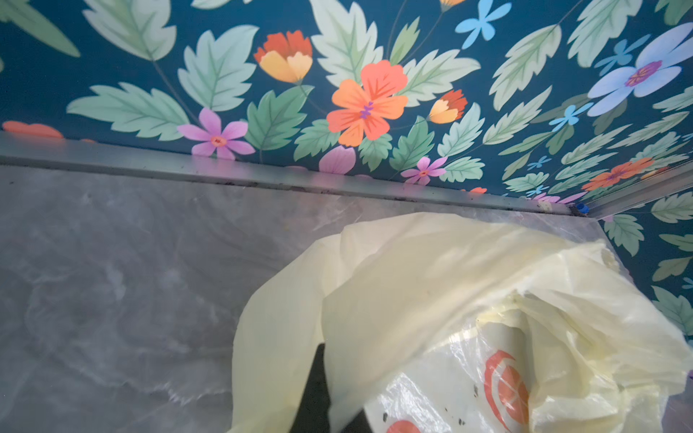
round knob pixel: No round knob in this image.
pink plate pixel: Not visible.
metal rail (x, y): column 262, row 179
